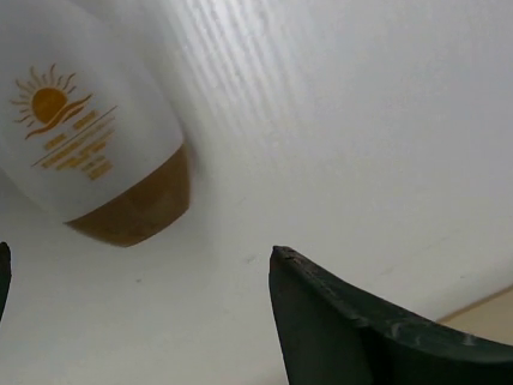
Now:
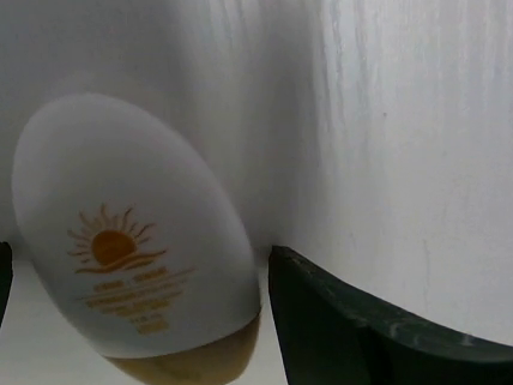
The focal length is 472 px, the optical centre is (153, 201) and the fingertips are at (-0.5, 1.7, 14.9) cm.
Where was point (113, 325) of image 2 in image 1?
[68, 181]
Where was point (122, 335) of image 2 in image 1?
[77, 189]
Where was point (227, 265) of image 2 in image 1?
[141, 94]
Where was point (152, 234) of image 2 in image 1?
[76, 82]
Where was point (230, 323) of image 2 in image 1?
[163, 147]
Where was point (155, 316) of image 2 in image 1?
[99, 158]
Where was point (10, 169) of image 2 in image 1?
out of view
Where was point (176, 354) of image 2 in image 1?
[126, 193]
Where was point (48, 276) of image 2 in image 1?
[2, 153]
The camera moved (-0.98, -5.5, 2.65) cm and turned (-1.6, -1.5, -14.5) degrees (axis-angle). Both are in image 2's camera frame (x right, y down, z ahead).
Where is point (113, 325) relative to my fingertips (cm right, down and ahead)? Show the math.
In image 1: (68, 181)
Lens distortion: small
Without the rotation = (68, 181) rotated by (1.6, 1.5, 14.5) degrees = (90, 149)
Disparity in y = 149 - 325 = -176 px
Pixels from centre = 149 - 201 = -52 px
Depth = (focal length * move down - pixels from centre * move ahead) / disparity = (472 * (-5.5) - (-52) * 2.65) / (-176) = (-2596 - (-137.8)) / (-176) = -2458.2 / (-176) = 14.0 cm
Right of the camera = (x - centre x) * depth / focal length = (113 - 153) * 14.0 / 472 = -1.2 cm
Down from the camera = (y - centre y) * depth / focal length = (325 - 201) * 14.0 / 472 = 3.7 cm
From the fingertips = (right, down, depth) - fingertips = (-1.2, 3.7, 14.0) - (-0.5, 1.7, 14.9) = (-0.7, 2.0, -0.9) cm
Between the fingers? yes
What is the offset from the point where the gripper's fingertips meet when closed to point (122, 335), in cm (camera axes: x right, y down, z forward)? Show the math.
In image 1: (77, 189)
Lens distortion: small
Without the rotation = (77, 189) rotated by (1.6, 1.5, 14.5) degrees = (96, 159)
Disparity in y = 159 - 335 = -176 px
Pixels from centre = 159 - 201 = -42 px
Depth = (focal length * move down - pixels from centre * move ahead) / disparity = (472 * (-5.5) - (-42) * 2.65) / (-176) = (-2596 - (-111.3)) / (-176) = -2484.7 / (-176) = 14.1 cm
Right of the camera = (x - centre x) * depth / focal length = (122 - 153) * 14.1 / 472 = -0.9 cm
Down from the camera = (y - centre y) * depth / focal length = (335 - 201) * 14.1 / 472 = 4.0 cm
From the fingertips = (right, down, depth) - fingertips = (-0.9, 4.0, 14.1) - (-0.5, 1.7, 14.9) = (-0.4, 2.3, -0.8) cm
Between the fingers? yes
